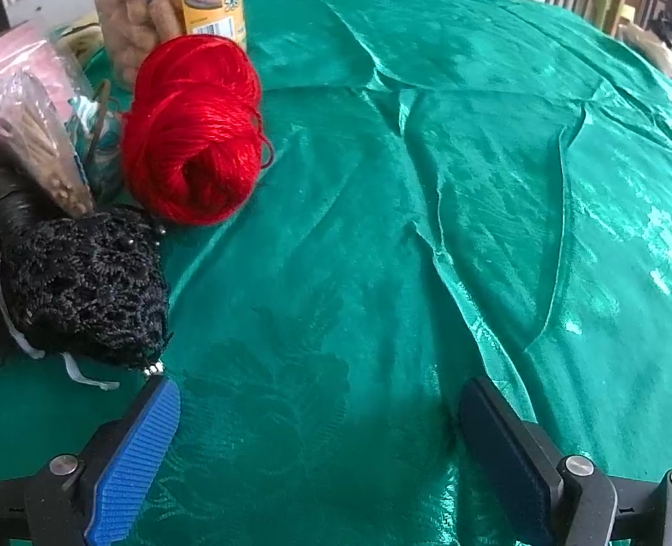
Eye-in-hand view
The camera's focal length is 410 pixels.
(1) Please determine how far apart the point at 41,126 and the point at 466,97 are.
A) 238 mm
B) 2217 mm
C) 501 mm
D) 1053 mm
Solution: A)
(2) I want to know how far the point at 546,466 is from the point at 215,452.
A) 34 mm
B) 86 mm
C) 54 mm
D) 138 mm
Solution: B)
(3) How far away does the point at 257,498 sit from the point where this was shot?
A) 97 mm
B) 170 mm
Solution: A)
(4) Who is nearer to the camera, the point at 215,452 or the point at 546,466?
A) the point at 546,466
B) the point at 215,452
Solution: A)
